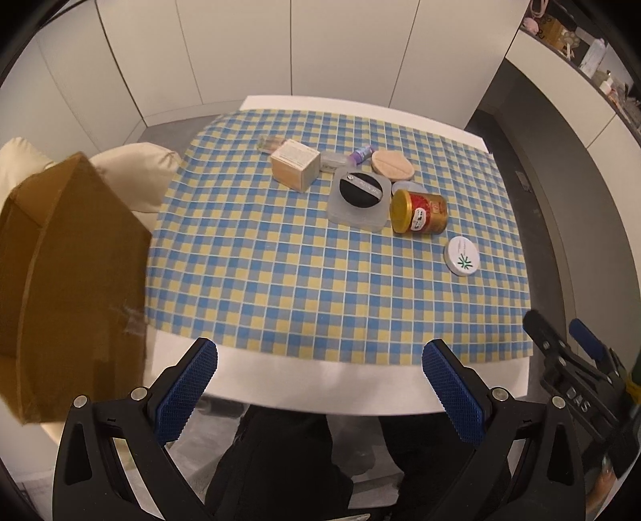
> How far from the camera would you say the black puff near (359, 198) is? No need to be exact.
Roughly 291mm.
> How far apart are the small purple tube near (361, 154) and the white table near (321, 385) in real space, point to point? No need to be exact.
~326mm
> Checking: how far is the tan round puff near (392, 164) from my camera right now? No need to be exact.
Close to 342mm.
> Let me know whether the small purple tube near (361, 154) is farther from the camera than 800mm. True or false?
False.
> what depth is the white round tin near (462, 256) at
No need to be exact.
I'd estimate 299mm.
> Tell me the distance from the viewpoint to the checked tablecloth near (305, 281). No need to be exact.
It's about 292mm away.
